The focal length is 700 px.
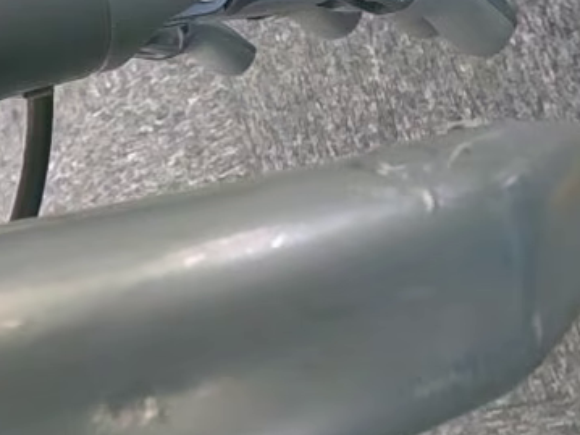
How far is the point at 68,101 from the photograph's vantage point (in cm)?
88.8

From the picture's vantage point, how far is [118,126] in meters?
0.834

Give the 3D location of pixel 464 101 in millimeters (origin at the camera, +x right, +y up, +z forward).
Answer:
(149, 99, 588)

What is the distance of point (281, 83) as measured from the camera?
0.698 m

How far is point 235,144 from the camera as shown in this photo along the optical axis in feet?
2.411

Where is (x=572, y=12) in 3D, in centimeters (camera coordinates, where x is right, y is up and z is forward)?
(22.3, 16.2, 53.3)

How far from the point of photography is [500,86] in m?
0.570

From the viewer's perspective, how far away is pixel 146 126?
2.653ft

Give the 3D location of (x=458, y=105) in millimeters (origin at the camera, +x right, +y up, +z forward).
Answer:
(145, 96, 592)

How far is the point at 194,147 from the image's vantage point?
30.26 inches

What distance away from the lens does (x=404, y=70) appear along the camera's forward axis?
24.42 inches

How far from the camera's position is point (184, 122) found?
77.6cm
